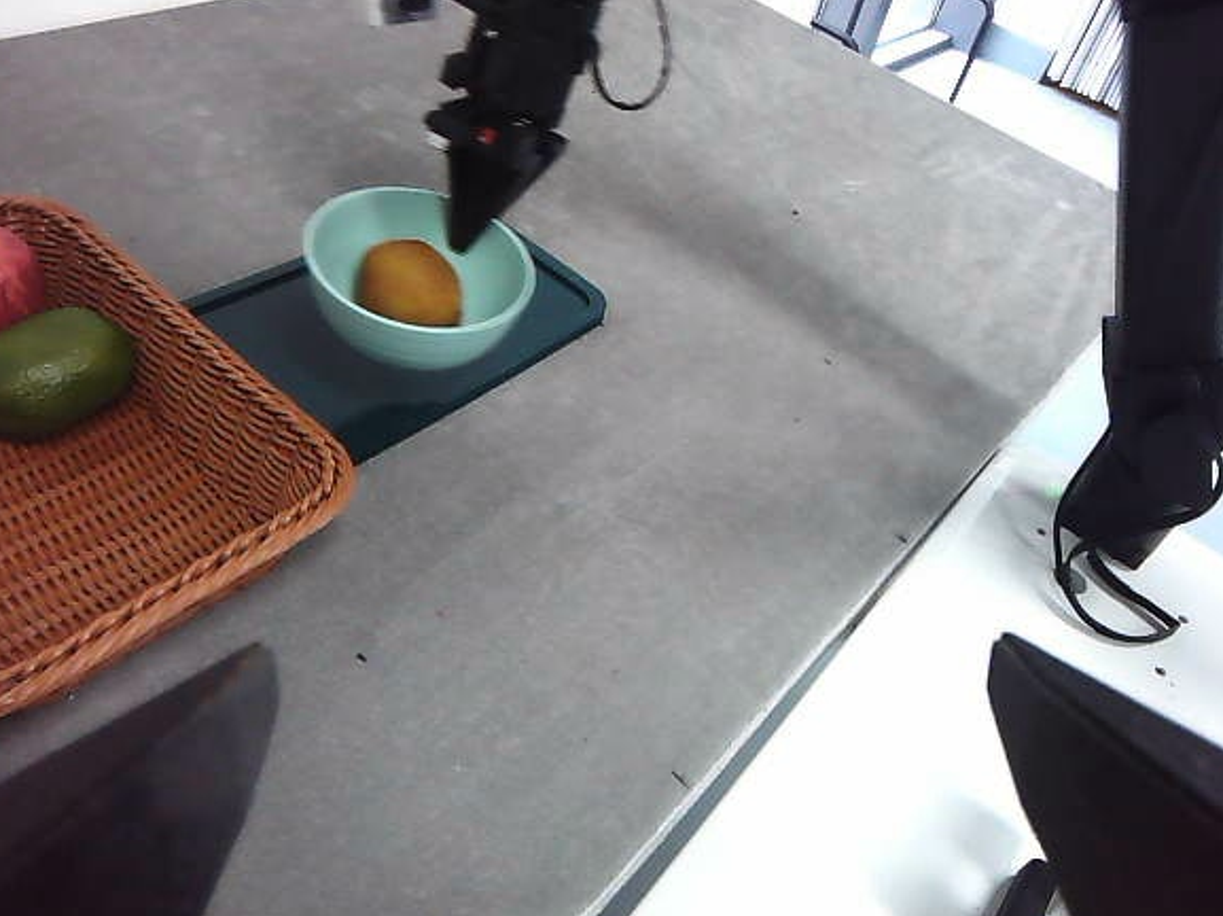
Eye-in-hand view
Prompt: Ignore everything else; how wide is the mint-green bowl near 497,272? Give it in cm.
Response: Approx. 12.7 centimeters

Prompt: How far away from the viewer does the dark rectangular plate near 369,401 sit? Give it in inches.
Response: Approx. 22.4 inches

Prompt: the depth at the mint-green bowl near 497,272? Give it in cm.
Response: Approx. 59.5 centimeters

